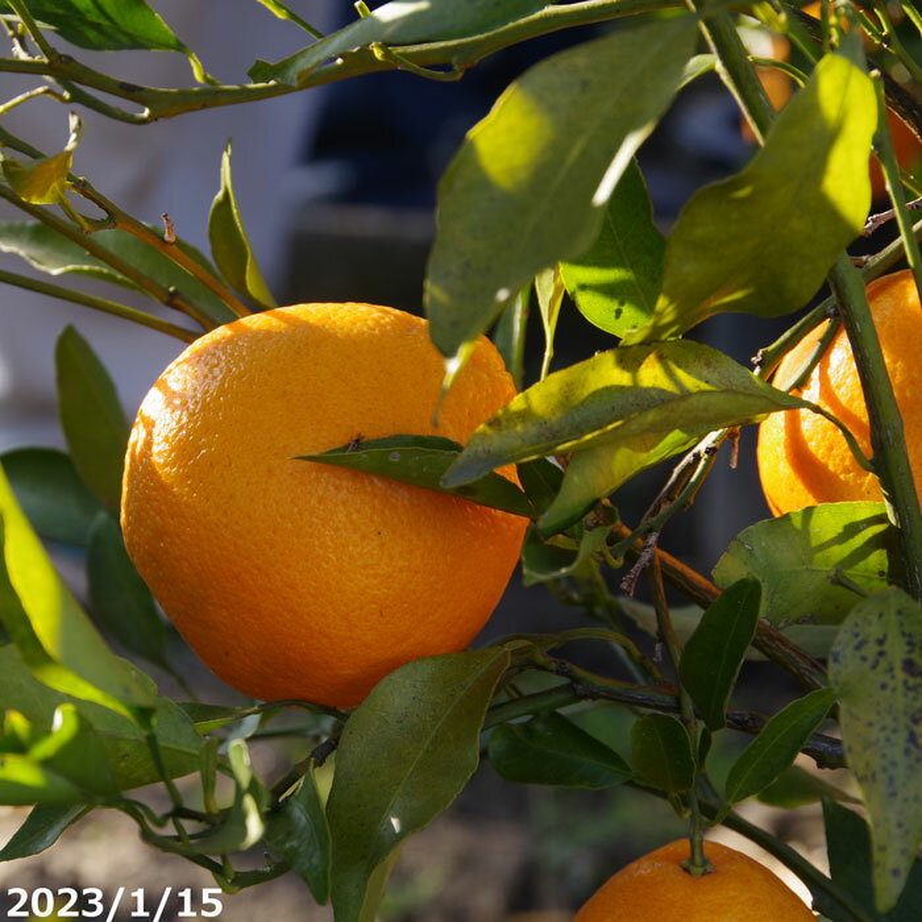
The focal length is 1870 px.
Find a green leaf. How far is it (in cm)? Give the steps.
Position in the image: (617, 418)
Opposite edges: (445, 476), (798, 399)
Apparent size = √((798 − 445)² + (476 − 399)²) = 361 px
Actual size ≈ 6.9 cm
Depth = focal length × actual size / apparent size = 1870 × 6.9 / 361 = 35.7 cm
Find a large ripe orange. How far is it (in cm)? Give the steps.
Position in the image: (307, 522)
Opposite edges: (271, 312), (354, 704)
Apparent size = √((354 − 271)² + (704 − 312)²) = 401 px
Actual size ≈ 8.6 cm
Depth = focal length × actual size / apparent size = 1870 × 8.6 / 401 = 40.1 cm
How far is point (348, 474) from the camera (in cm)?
39.5
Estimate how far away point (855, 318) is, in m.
0.367
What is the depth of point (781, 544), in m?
0.399
